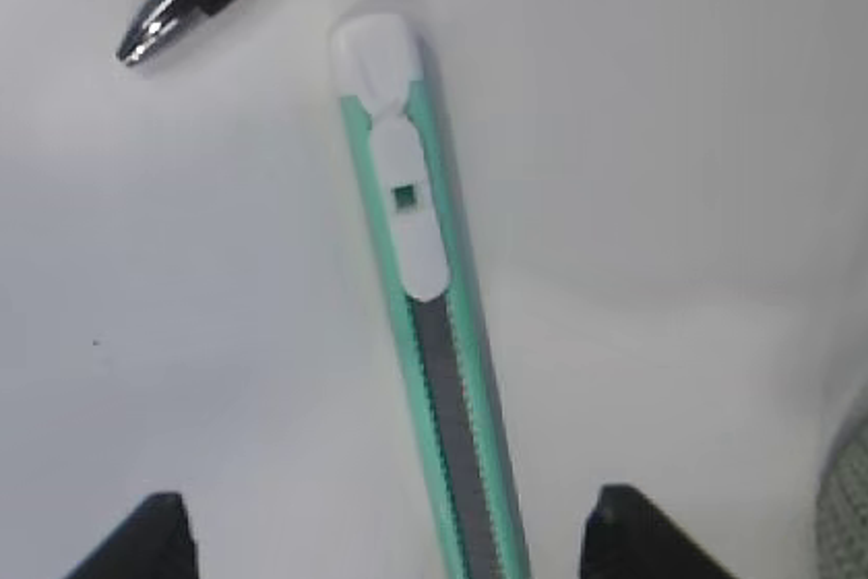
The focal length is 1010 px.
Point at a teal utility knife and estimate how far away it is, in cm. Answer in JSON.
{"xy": [393, 129], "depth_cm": 18.0}
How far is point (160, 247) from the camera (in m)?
0.190
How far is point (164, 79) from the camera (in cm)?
18.2
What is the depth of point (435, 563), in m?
0.212
